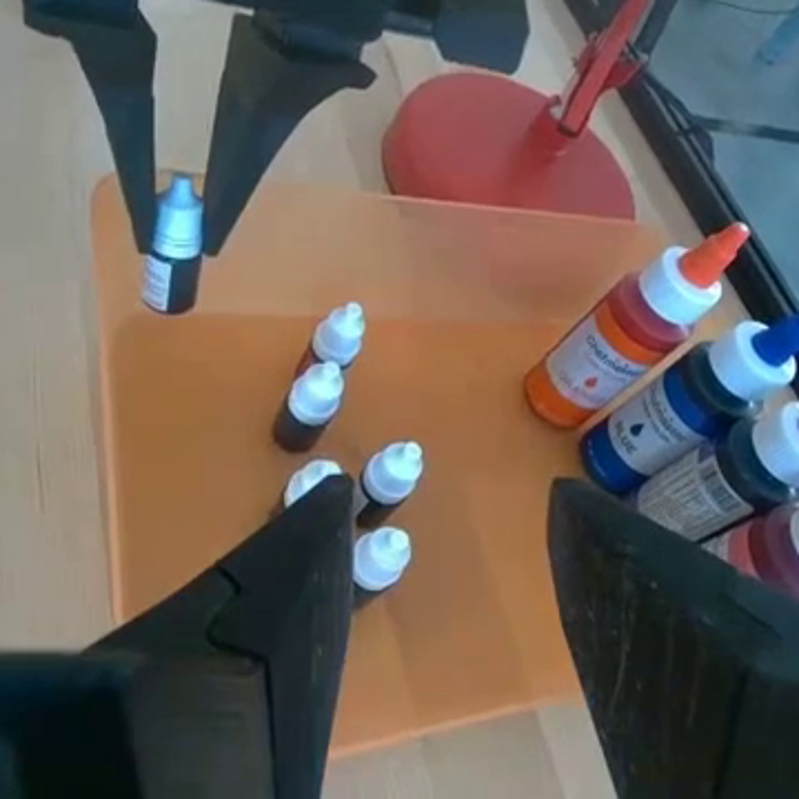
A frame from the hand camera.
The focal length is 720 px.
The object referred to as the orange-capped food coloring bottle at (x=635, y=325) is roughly 12 centimeters long.
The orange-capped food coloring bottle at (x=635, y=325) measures 3 centimeters across.
